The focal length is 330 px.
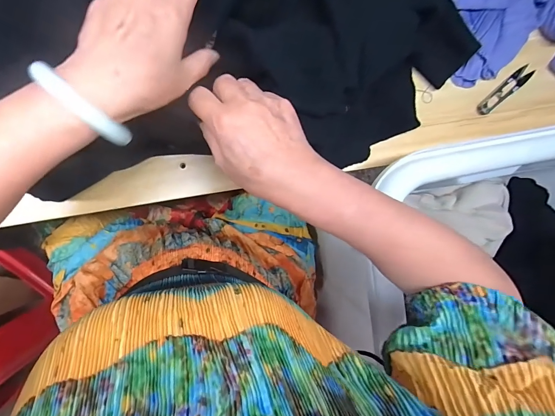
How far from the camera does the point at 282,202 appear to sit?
261mm

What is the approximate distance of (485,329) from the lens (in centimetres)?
23.6

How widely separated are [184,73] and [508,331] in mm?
289

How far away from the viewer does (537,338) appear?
9.41 inches

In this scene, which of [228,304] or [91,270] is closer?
[228,304]

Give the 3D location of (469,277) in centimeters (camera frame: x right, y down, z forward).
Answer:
(15.3, 5.6, 28.3)

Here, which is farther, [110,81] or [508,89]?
[508,89]

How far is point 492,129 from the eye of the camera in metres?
0.472

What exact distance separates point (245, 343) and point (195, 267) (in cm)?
18.5

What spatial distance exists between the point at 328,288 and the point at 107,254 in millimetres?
505

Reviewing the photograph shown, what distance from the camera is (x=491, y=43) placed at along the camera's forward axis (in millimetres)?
465

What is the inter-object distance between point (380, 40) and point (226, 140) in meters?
0.238

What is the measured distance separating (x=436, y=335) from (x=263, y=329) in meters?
0.126

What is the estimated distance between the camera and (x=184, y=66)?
0.776 ft

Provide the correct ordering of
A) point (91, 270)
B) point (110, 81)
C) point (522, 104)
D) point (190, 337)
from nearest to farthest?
point (110, 81)
point (190, 337)
point (91, 270)
point (522, 104)

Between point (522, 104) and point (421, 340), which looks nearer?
point (421, 340)

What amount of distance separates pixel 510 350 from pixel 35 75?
13.21 inches

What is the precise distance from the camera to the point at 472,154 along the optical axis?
41.9 cm

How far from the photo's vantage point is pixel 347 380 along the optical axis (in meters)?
0.219

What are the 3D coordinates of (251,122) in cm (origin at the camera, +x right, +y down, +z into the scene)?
(-2.0, -6.4, 24.3)

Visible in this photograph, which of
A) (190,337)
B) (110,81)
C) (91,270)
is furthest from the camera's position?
(91,270)

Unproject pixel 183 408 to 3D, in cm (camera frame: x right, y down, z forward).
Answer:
(-5.3, 11.2, 17.9)

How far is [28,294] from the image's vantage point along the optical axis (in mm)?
770
